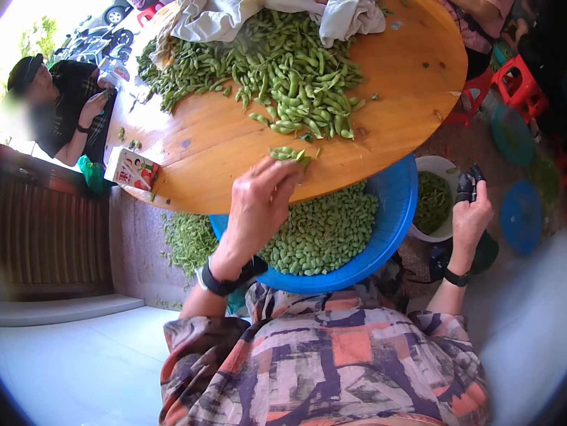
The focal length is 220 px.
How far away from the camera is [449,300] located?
27.8 centimetres

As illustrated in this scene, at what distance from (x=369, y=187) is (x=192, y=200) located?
39.0 cm

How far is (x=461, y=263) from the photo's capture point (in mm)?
262

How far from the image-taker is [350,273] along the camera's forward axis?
36.4cm

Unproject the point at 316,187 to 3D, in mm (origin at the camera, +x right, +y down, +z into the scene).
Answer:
(51, -38, 330)

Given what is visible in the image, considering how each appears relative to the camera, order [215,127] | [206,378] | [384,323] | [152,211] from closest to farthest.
[206,378] → [384,323] → [215,127] → [152,211]

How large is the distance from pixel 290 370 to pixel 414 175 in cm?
36.1

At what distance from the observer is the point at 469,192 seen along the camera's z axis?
259mm

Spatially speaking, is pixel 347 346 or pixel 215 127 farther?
pixel 215 127

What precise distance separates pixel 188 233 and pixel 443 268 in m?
1.173

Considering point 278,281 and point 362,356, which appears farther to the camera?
point 278,281

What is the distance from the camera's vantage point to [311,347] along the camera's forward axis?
25.1 centimetres

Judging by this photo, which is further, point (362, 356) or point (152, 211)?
point (152, 211)

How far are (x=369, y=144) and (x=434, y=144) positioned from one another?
1.015 meters

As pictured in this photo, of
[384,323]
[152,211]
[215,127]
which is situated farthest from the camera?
[152,211]

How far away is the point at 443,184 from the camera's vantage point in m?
0.745

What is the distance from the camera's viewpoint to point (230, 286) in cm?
29.2

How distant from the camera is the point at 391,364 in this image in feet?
0.647

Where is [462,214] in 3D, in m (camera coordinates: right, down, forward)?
(0.282, 0.006, 0.256)

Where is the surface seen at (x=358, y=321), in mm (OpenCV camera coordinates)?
(108, 158, 274)

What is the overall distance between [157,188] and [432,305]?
0.600m

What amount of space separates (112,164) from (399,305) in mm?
628

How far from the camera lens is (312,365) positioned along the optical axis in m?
0.223
